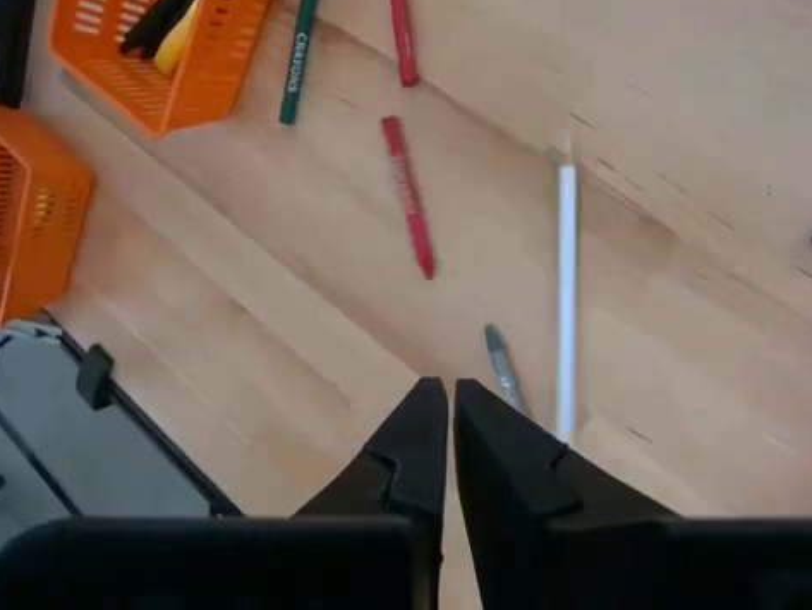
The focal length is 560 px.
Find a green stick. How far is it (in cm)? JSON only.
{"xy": [304, 50], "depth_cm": 31.0}
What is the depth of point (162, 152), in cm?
38.5
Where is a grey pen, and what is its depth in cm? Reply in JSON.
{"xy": [495, 342], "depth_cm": 29.3}
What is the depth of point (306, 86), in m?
0.317
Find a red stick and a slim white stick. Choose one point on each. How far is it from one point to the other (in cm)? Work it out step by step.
Red stick: pixel (392, 126), depth ~ 29.5 cm
Slim white stick: pixel (567, 174), depth ~ 25.7 cm
Difference across the image ~ 8.9 cm
Depth difference = 29.5 - 25.7 = 3.8 cm
Distance = sqrt(difference across the image**2 + depth difference**2) = sqrt(8.9**2 + 3.8**2) = 9.7 cm
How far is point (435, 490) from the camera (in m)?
0.064
